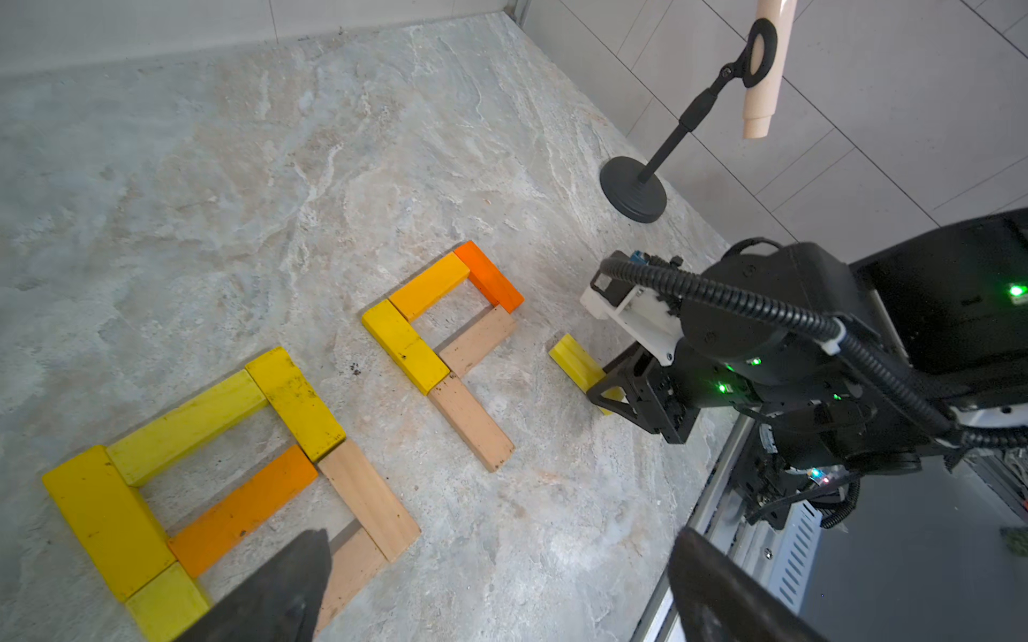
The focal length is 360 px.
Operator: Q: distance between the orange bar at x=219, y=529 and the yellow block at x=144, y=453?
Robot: 7.0 centimetres
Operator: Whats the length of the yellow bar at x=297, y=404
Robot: 8.9 centimetres
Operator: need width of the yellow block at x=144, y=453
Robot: 3.2 centimetres
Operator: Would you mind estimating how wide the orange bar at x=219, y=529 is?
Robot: 2.8 centimetres
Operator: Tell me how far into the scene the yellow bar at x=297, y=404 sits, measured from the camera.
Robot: 27.9 centimetres
